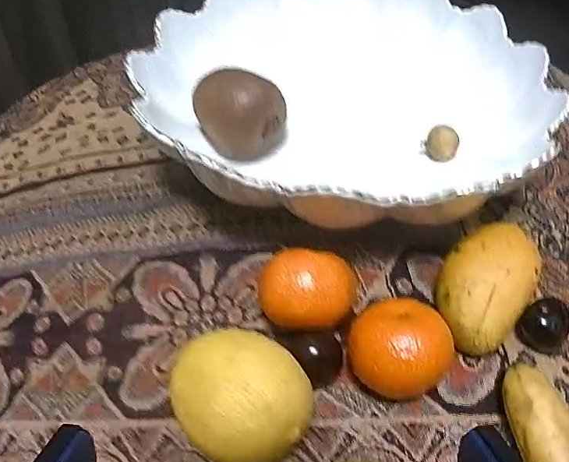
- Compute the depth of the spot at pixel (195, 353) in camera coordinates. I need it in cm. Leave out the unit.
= 18.2
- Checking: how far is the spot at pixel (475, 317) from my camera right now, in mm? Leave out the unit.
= 213
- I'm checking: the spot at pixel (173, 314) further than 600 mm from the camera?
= No
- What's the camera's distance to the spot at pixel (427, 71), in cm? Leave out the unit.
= 36.4
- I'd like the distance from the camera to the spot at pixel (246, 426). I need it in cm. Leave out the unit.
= 16.4
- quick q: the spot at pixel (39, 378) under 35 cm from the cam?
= Yes
